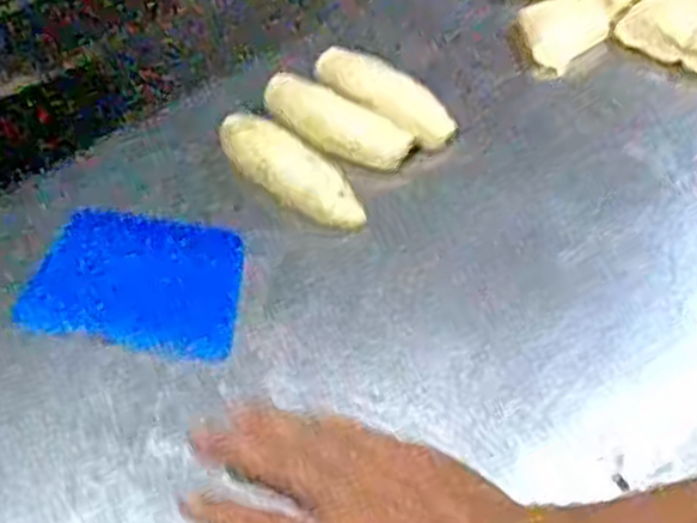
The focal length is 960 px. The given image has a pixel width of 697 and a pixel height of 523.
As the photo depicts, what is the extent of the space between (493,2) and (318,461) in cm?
38.2

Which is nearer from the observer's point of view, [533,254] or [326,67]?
[533,254]

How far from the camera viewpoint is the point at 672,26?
2.104 feet

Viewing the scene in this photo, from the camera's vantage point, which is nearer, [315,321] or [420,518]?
[420,518]

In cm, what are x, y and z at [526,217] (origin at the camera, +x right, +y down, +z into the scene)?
(10.7, -2.7, 58.4)

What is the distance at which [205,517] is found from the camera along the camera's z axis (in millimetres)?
431

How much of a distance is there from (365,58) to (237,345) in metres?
0.216

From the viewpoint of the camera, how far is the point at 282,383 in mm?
525

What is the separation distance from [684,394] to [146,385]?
11.43 inches

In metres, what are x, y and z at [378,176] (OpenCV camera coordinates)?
(0.018, -0.053, 0.597)

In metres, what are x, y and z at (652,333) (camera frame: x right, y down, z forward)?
(0.168, 0.040, 0.539)

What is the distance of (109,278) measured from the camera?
56.6cm

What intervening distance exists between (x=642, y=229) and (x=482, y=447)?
0.571ft

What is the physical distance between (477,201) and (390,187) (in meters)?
0.054

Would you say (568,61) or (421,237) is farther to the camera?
(568,61)

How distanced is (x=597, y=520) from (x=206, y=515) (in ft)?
0.563

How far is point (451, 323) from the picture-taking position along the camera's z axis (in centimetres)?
54.4

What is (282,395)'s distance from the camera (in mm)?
518

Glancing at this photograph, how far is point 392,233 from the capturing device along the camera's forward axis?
1.886 feet

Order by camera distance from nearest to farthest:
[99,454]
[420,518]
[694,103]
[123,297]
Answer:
[420,518]
[99,454]
[123,297]
[694,103]

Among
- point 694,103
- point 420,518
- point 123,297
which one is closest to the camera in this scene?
point 420,518

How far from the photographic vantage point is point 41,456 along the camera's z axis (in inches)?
19.86

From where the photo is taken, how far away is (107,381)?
0.529 meters
